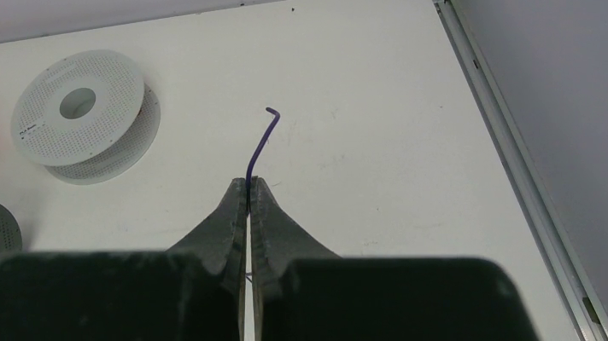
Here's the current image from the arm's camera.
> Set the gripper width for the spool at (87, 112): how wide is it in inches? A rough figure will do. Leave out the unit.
7
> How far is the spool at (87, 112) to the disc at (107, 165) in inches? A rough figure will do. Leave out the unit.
3
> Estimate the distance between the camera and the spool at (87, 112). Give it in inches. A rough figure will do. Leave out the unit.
21
